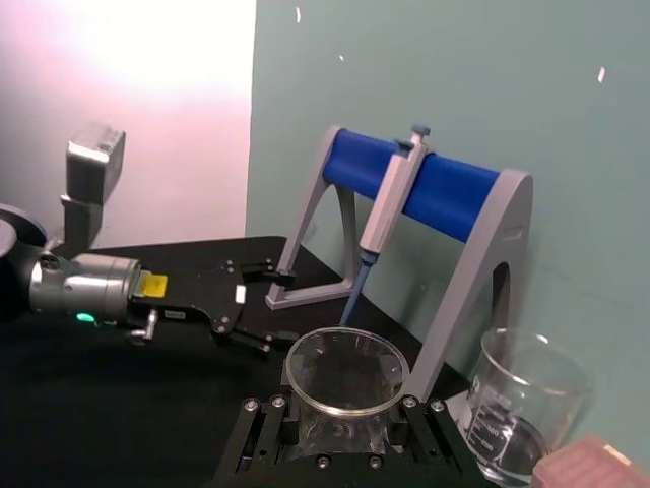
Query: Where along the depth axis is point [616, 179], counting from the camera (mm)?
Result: 349
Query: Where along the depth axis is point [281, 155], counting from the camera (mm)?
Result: 928
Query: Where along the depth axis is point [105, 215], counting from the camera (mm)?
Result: 997
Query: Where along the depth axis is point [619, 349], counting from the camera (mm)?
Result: 359
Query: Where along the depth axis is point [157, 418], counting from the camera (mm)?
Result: 389
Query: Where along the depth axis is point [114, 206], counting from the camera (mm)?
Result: 1000
